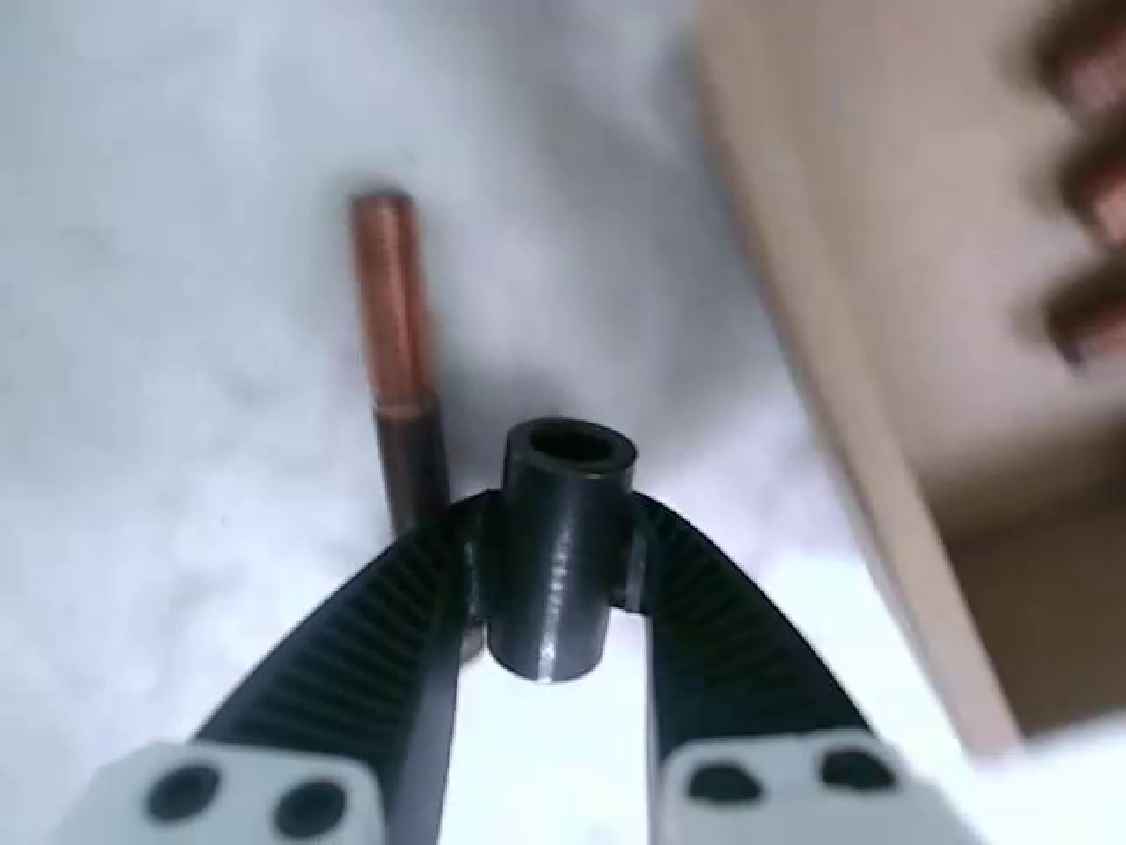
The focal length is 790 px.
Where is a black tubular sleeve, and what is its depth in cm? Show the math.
Location: (563, 564)
Edge pixels: (543, 682), (578, 420)
Apparent size = sqrt((578 - 543)**2 + (682 - 420)**2) = 264 px
Physical size ~ 4.0 cm
Depth = focal length * physical size / apparent size = 790 * 4.0 / 264 = 12.0 cm
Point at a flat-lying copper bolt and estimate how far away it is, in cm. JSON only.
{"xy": [396, 337], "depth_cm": 11.2}
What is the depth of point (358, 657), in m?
0.09
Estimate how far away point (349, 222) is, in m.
0.11
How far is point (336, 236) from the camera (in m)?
0.11
